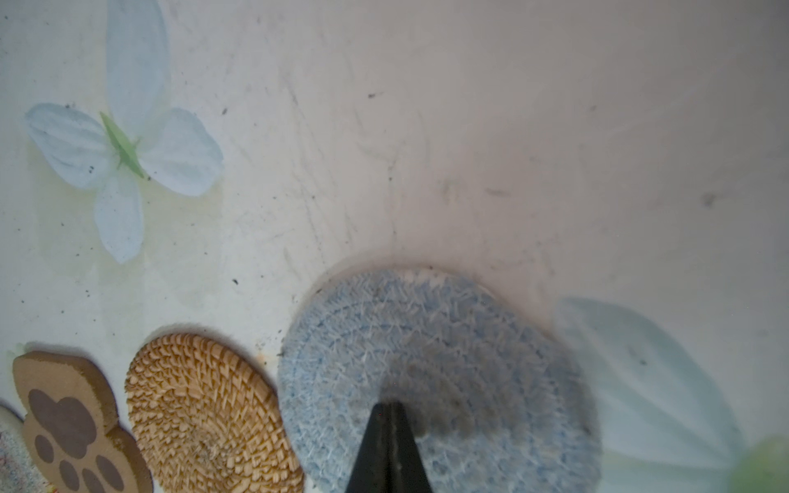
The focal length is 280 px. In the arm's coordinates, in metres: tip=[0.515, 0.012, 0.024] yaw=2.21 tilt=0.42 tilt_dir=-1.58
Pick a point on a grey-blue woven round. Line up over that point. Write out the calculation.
Grey-blue woven round: pixel (426, 362)
Where the gripper would land: (391, 402)
Gap right in the picture ≈ 0.014 m
Gap up in the picture ≈ 0.018 m
Picture right, in the arm's axes = (cos(yaw), sin(yaw)) = (cos(2.21), sin(2.21)) = (-0.597, 0.803)
Picture up, in the arm's axes = (-sin(yaw), cos(yaw)) = (-0.803, -0.597)
Move = gap right * picture right + gap up * picture up = 0.014 * (-0.597, 0.803) + 0.018 * (-0.803, -0.597) = (-0.023, 0.000) m
Target = tip + move = (0.515, 0.012) + (-0.023, 0.000) = (0.492, 0.012) m
Length of the move = sqrt((-0.023)^2 + 0.000^2) = 0.023 m
Lined up to begin with (within 0.02 m)? 0.023 >= 0.02, so no
